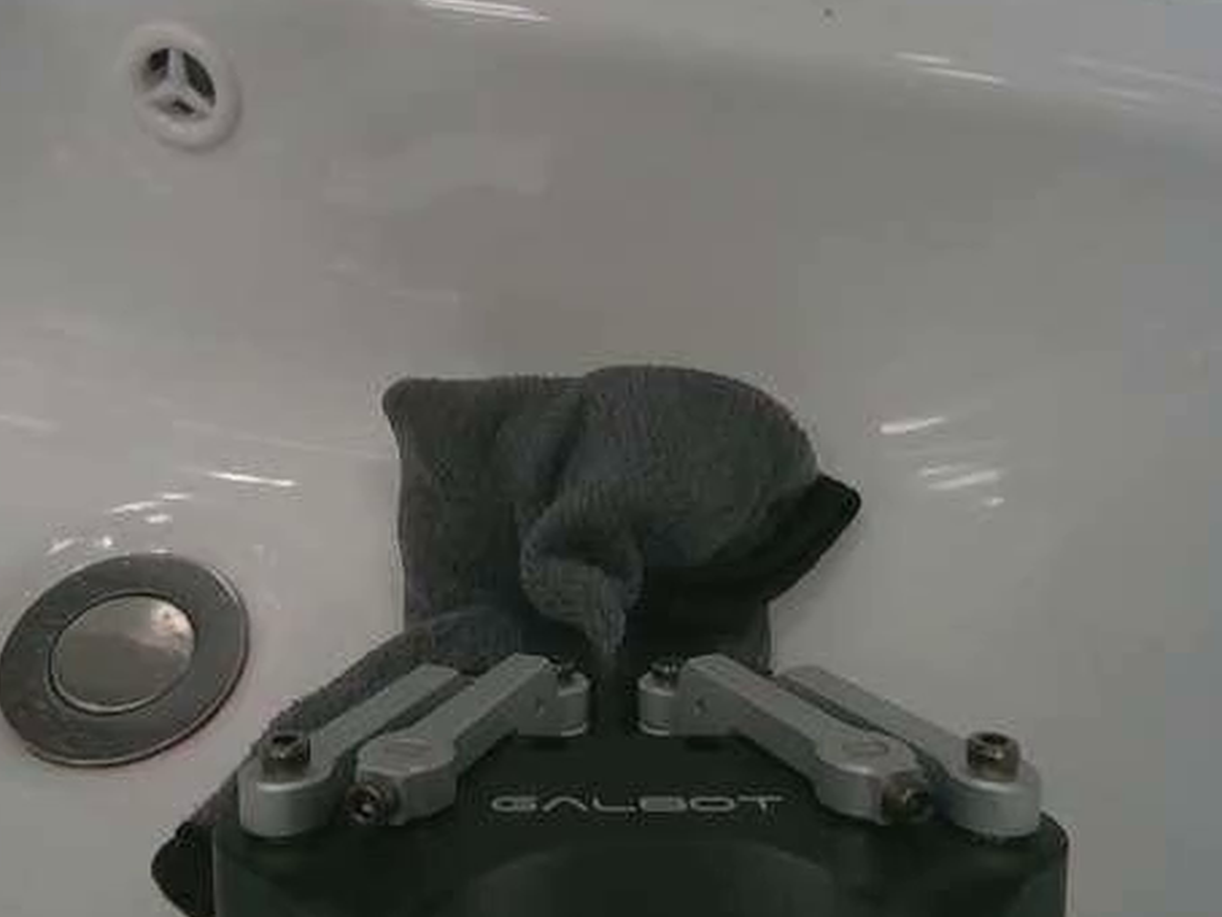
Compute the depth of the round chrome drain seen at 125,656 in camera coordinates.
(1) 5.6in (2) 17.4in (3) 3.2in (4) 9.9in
4
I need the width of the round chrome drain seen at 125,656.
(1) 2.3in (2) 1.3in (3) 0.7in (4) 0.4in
1
